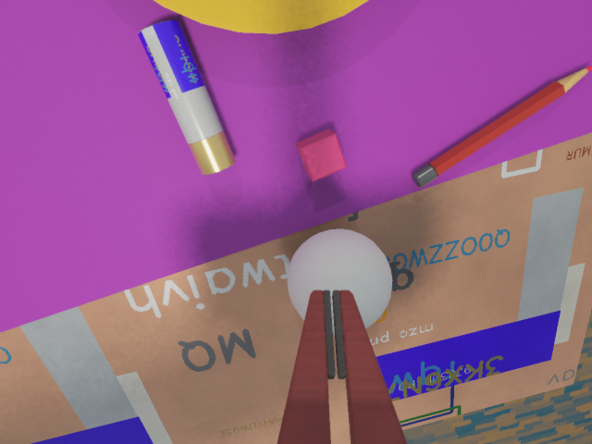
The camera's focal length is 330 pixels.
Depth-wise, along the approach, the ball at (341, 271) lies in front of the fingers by 27 mm.
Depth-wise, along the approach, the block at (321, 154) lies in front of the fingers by 75 mm.
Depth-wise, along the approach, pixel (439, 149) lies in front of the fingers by 101 mm.
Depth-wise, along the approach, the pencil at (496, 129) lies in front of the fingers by 102 mm.
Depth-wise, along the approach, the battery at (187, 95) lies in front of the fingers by 79 mm.
